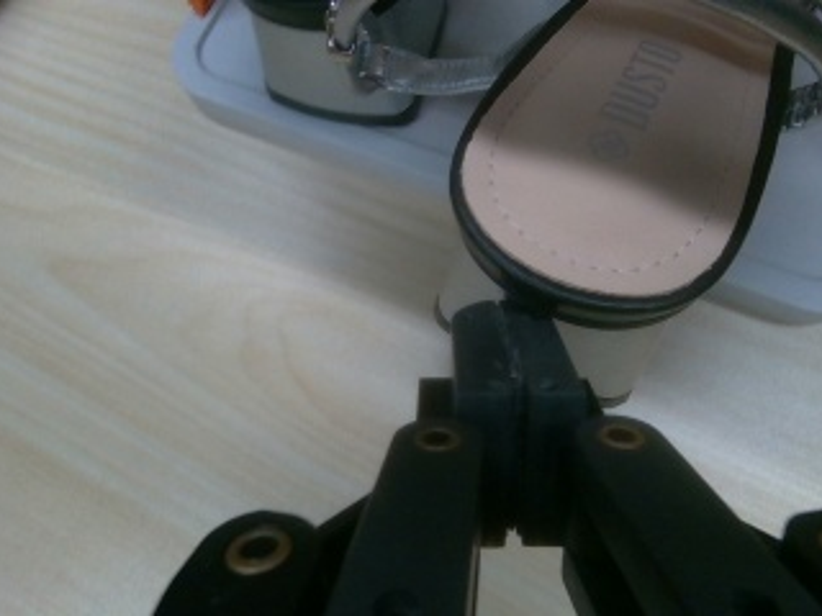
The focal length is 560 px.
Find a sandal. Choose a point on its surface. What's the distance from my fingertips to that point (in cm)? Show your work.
Where the fingertips would meet: pixel (490, 340), depth ≈ 11.2 cm
Sandal: pixel (640, 103), depth ≈ 11.2 cm
Forward = object depth − fingertip depth = 11.2 − 11.2 = 0.0 cm
Right of the fingertips ≈ 3.1 cm
Down from the fingertips ≈ -4.8 cm
Total distance = √(forward² + right² + down²) = √(0.0² + 3.1² + (-4.8)²) = 5.7 cm
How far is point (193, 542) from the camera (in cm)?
16.3
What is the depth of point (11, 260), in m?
0.193
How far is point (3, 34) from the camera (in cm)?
21.9
